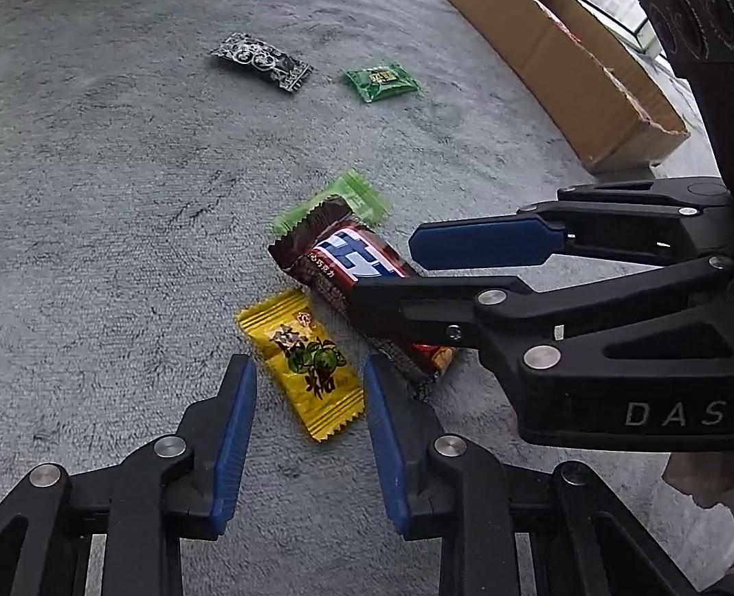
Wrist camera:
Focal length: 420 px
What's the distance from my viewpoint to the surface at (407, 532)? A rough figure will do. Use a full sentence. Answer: Looking through the camera, the surface at (407, 532) is about 7 cm away.
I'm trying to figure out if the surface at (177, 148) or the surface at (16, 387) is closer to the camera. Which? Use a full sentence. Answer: In the comparison between the surface at (177, 148) and the surface at (16, 387), the closer to the camera is the surface at (16, 387).
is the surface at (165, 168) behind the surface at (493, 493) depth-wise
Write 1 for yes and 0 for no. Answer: 1
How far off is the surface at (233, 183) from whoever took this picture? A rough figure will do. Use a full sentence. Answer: The distance from the camera to the surface at (233, 183) is 16 cm.
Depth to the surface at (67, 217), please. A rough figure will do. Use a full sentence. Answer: The range from the camera to the surface at (67, 217) is 12 cm.
